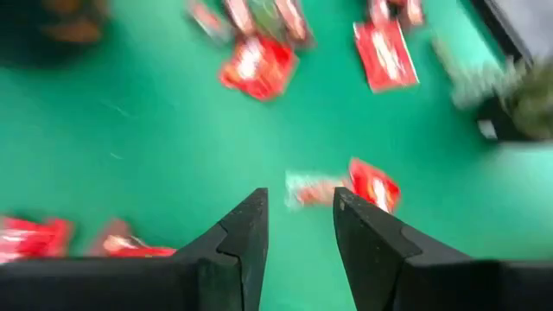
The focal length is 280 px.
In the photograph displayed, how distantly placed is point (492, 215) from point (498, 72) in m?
0.175

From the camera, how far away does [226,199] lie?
296 mm

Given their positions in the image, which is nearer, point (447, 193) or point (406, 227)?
point (406, 227)

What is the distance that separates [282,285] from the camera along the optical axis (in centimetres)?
28.4

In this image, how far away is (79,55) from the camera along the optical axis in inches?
11.75

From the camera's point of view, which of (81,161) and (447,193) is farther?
(447,193)

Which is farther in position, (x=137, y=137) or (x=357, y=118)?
(x=357, y=118)

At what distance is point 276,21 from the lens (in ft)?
1.116

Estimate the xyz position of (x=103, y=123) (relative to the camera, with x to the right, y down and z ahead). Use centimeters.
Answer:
(-17.9, -3.1, 29.3)

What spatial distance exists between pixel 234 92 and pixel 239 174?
9.6cm

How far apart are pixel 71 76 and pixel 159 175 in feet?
0.476

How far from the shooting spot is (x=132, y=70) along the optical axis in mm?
313

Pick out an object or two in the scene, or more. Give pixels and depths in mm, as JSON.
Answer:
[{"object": "red packet", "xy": [372, 183], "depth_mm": 314}]

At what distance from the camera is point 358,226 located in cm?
8.3

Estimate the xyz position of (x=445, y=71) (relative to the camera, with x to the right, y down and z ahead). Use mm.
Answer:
(241, -117, 396)

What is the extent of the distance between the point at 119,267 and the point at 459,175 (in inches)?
16.12

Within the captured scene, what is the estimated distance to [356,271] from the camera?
3.40 inches

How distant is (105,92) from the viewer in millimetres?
302
